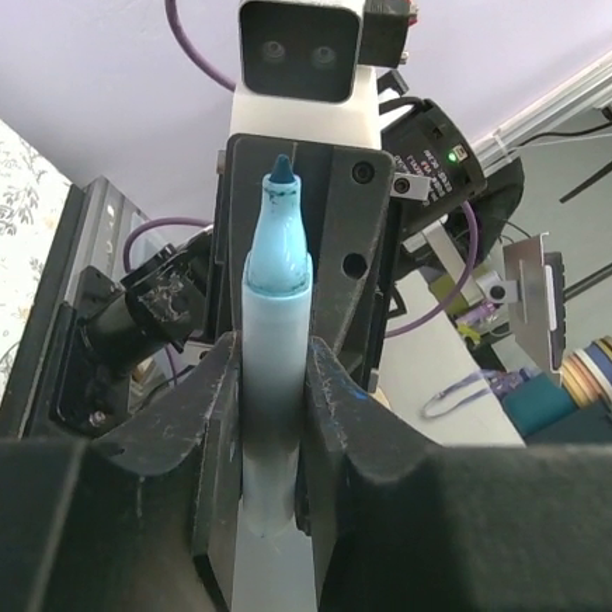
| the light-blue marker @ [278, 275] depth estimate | 11cm |
